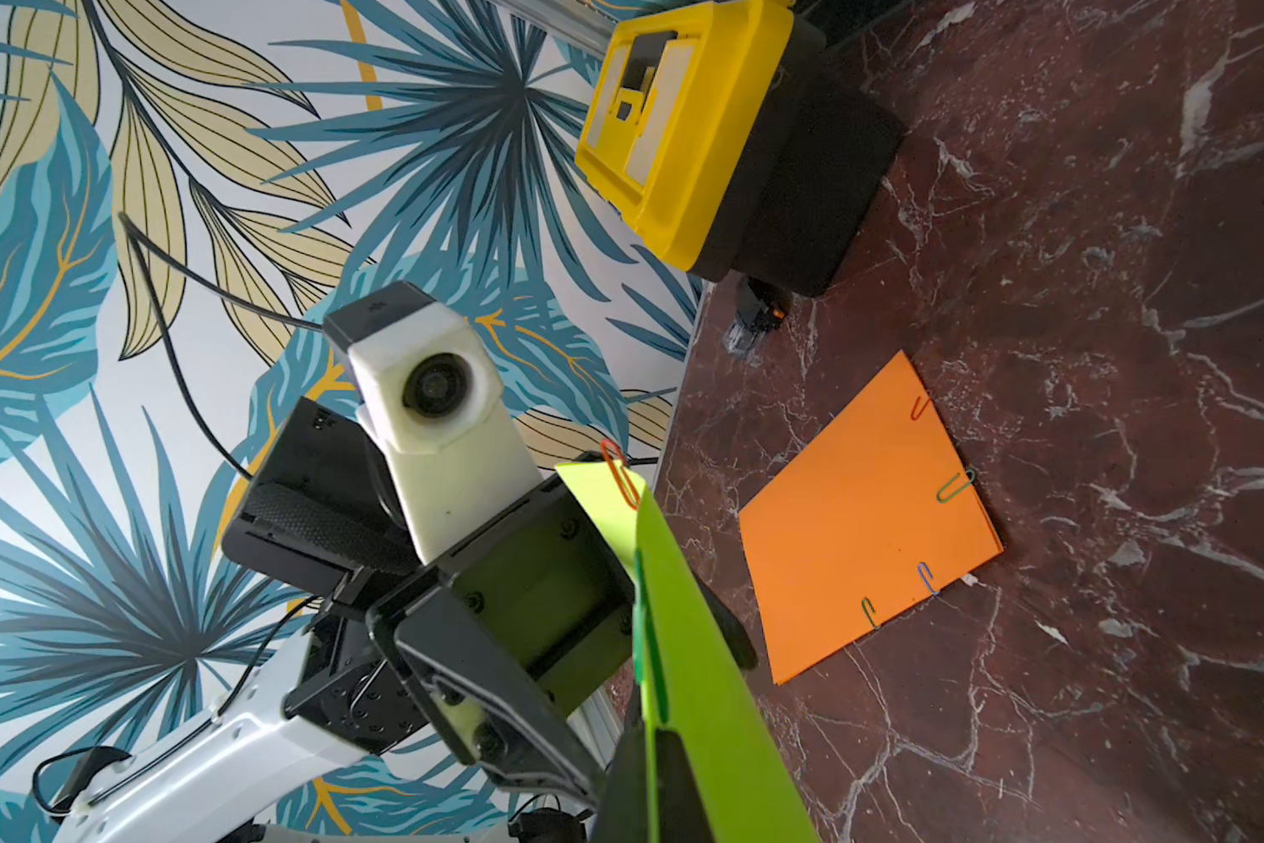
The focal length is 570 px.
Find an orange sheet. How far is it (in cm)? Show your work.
Location: (853, 539)
Endpoints: (802, 451), (896, 615)
Apparent size = sqrt((896 - 802)^2 + (615 - 451)^2) = 189 px
True size ≈ 14.4 cm
Depth = focal length * true size / apparent size = 570 * 14.4 / 189 = 43.4 cm
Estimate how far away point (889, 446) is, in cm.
39.6
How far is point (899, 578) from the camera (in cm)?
36.7
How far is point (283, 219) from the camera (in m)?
0.603
